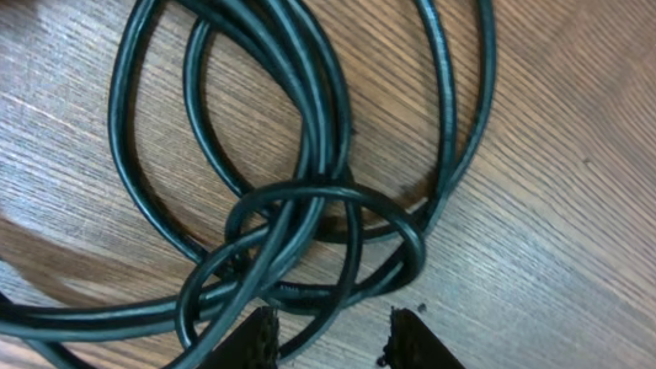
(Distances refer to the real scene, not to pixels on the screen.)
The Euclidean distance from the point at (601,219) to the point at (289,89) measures 156 mm.
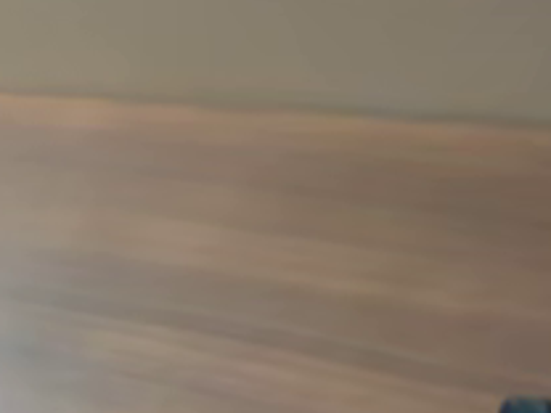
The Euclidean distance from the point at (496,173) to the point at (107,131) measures 301 mm.
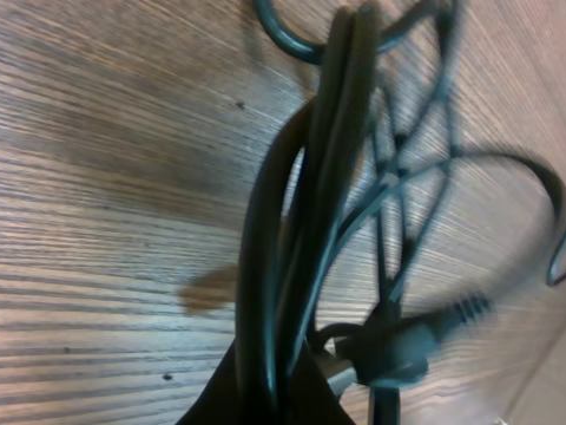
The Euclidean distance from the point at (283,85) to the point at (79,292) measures 101 mm.
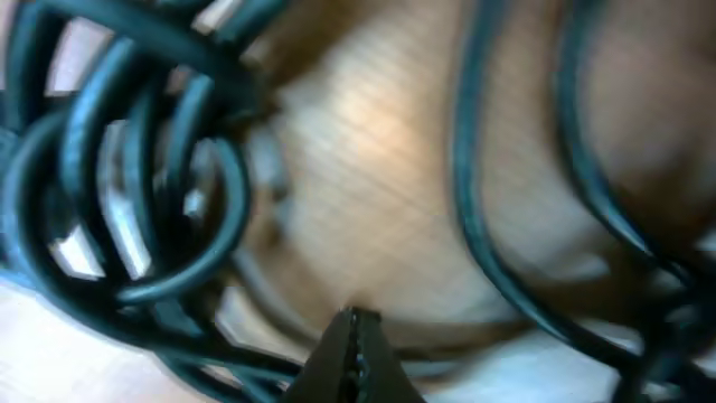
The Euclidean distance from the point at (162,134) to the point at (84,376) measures 100 mm.
